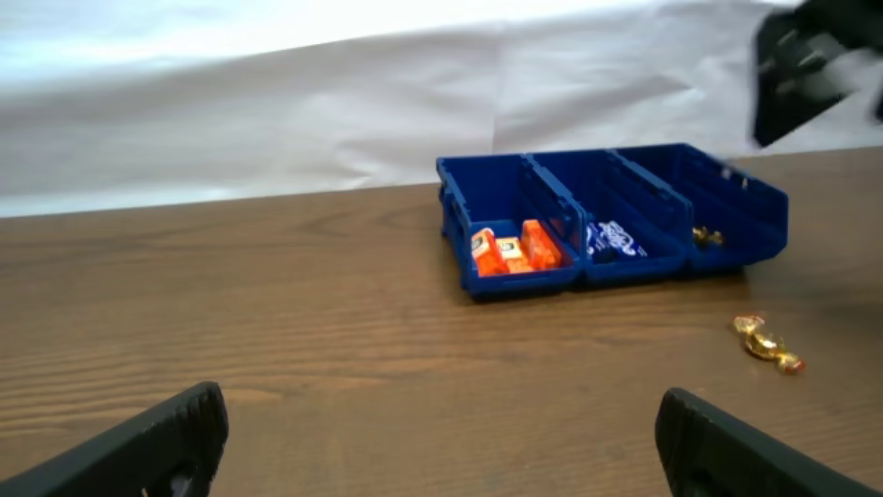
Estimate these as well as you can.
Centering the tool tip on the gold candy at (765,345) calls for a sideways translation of 24cm right.
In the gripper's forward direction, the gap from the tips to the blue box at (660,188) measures 34cm.
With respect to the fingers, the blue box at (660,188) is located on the right.
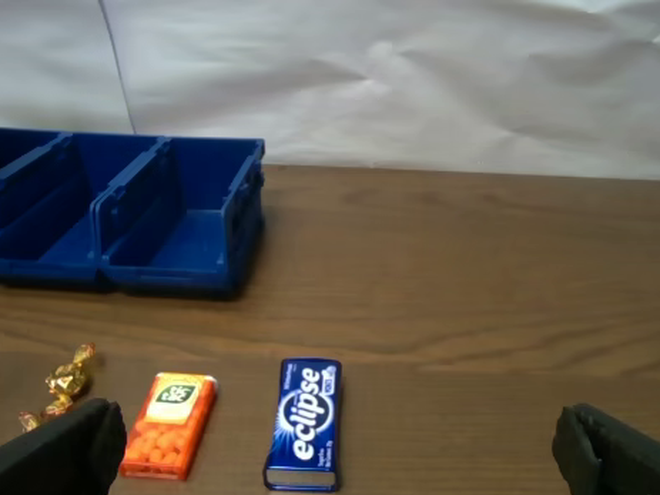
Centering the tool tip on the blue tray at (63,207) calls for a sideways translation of 28cm left.
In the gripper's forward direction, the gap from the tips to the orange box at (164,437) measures 11cm.
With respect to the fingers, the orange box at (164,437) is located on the left.
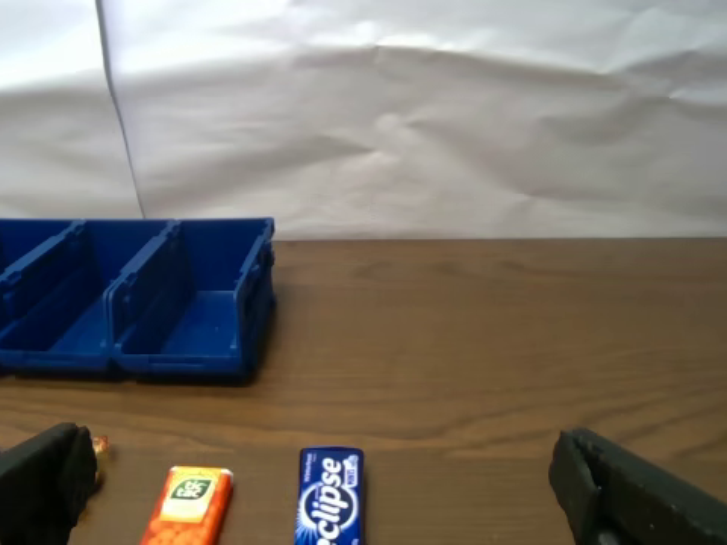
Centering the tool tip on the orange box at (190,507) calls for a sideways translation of 8cm left.
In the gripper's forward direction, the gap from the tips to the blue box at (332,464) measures 13cm.
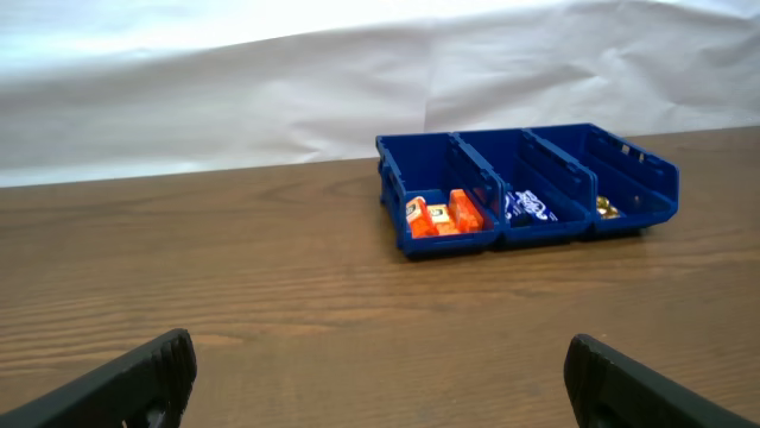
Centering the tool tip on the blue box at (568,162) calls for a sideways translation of 19cm right.
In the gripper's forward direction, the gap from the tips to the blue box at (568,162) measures 34cm.
